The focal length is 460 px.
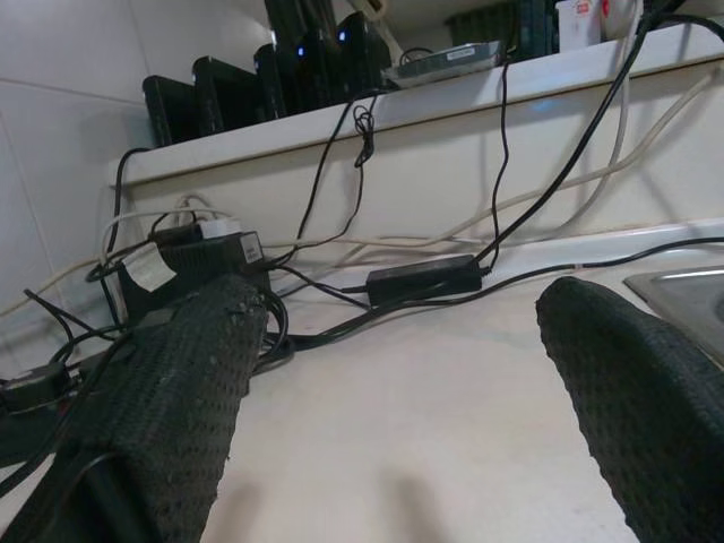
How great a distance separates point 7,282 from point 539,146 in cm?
59.4

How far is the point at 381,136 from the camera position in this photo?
1.780 ft

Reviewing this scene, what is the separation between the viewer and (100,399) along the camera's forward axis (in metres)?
0.06

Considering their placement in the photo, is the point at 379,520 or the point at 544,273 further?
the point at 544,273

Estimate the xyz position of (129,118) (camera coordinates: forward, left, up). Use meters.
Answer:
(0.684, 0.357, 0.240)

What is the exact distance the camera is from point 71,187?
579 millimetres

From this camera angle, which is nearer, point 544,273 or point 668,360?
point 668,360

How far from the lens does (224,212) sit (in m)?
0.62

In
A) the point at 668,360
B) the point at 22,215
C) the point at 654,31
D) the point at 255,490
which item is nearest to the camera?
the point at 668,360

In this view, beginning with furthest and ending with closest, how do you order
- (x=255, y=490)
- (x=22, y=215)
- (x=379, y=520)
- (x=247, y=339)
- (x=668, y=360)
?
(x=22, y=215), (x=255, y=490), (x=379, y=520), (x=247, y=339), (x=668, y=360)

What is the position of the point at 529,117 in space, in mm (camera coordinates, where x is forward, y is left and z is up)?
(495, -182, 175)

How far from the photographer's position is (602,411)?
0.08 m

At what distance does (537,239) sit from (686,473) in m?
0.51

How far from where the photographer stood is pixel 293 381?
14.72 inches

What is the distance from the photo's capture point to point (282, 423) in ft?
1.03

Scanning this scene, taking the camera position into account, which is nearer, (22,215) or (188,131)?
(22,215)

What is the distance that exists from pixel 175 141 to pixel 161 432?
68.0cm

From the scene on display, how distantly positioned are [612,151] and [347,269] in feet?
1.09

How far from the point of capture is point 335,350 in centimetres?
42.2

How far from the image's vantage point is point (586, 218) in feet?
1.71

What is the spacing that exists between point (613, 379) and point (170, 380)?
70mm

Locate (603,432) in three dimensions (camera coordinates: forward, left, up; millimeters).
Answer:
(79, -42, -27)

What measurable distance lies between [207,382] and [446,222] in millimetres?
497
